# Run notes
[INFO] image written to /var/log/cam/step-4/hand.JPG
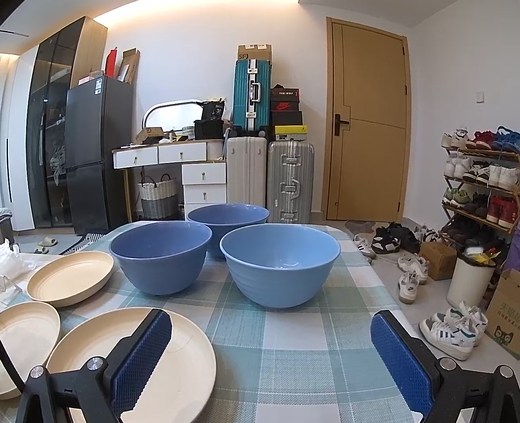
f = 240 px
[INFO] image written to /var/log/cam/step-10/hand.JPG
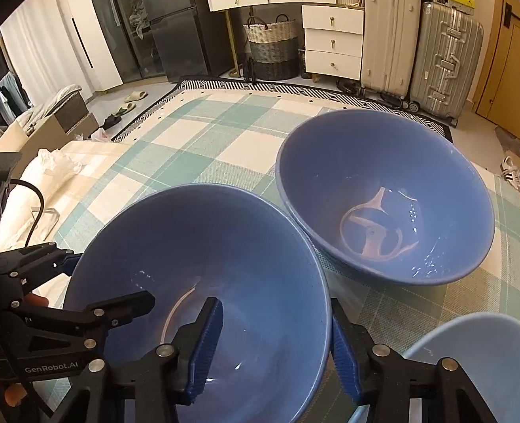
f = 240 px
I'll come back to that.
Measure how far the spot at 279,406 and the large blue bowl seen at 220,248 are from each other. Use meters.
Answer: They're about 0.12 m apart.
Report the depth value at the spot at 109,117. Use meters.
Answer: Depth: 1.72 m.
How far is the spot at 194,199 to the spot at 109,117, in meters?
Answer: I'd say 2.19 m.
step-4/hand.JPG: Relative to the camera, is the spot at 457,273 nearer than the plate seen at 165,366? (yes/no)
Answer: no
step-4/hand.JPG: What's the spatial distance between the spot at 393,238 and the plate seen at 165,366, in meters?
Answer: Somewhere around 1.93 m.
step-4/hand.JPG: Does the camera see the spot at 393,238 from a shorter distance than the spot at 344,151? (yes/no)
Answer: yes
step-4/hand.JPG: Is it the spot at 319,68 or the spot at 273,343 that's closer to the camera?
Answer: Should be the spot at 273,343.
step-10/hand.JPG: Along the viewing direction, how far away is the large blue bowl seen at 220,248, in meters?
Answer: Close to 0.18 m.
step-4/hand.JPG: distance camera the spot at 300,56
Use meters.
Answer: The camera is 2.14 m from the spot at 300,56.
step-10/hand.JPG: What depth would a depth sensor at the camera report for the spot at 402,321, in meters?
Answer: I'd estimate 0.17 m.
